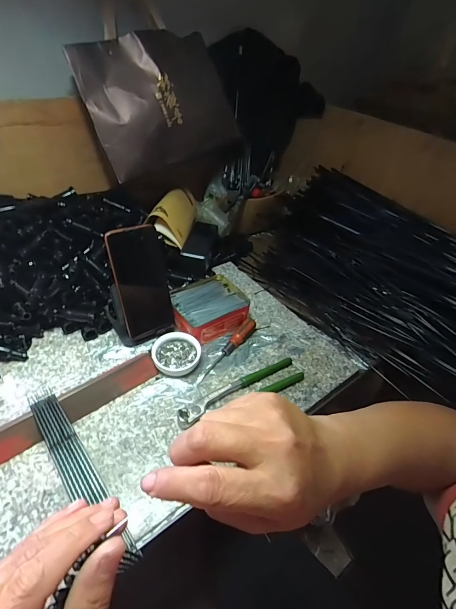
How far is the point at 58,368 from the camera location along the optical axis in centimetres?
49.7

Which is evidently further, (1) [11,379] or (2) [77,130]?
(2) [77,130]

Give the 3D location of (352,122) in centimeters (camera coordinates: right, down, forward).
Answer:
(28.9, -42.4, 77.1)

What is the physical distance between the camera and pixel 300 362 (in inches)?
21.47

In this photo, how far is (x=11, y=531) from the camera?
34.3 centimetres

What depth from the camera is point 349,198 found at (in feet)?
2.55

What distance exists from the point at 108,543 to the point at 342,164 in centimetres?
86.1

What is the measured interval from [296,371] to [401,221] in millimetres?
394

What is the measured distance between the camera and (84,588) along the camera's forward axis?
0.15m

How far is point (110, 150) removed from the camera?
23.26 inches

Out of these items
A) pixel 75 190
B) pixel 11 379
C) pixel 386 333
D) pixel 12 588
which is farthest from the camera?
pixel 75 190

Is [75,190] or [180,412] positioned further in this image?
[75,190]

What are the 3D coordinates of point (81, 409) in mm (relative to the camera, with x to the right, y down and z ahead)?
(-196, 140, 443)

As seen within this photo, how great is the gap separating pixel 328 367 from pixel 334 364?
1.5 centimetres

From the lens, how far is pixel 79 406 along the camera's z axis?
44.3cm

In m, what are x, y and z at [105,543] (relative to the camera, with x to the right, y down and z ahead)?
(-0.060, 0.117, 0.163)

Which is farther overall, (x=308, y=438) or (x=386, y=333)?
(x=386, y=333)

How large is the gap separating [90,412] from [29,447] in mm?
76

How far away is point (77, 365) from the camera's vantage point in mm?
504

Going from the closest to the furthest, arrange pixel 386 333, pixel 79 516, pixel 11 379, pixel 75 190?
pixel 79 516, pixel 11 379, pixel 386 333, pixel 75 190

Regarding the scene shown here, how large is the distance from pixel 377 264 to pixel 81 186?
2.050 feet

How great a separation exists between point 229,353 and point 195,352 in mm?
57

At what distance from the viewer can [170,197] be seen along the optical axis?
0.73m
